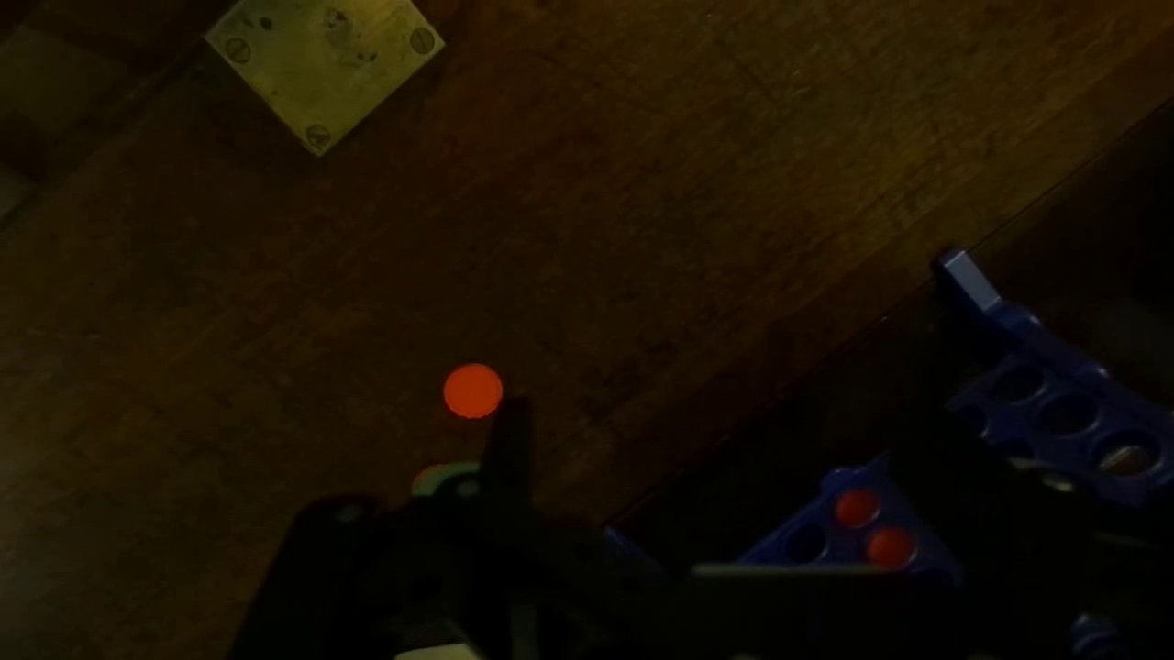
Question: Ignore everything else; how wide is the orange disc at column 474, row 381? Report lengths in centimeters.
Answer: 3.2 centimetres

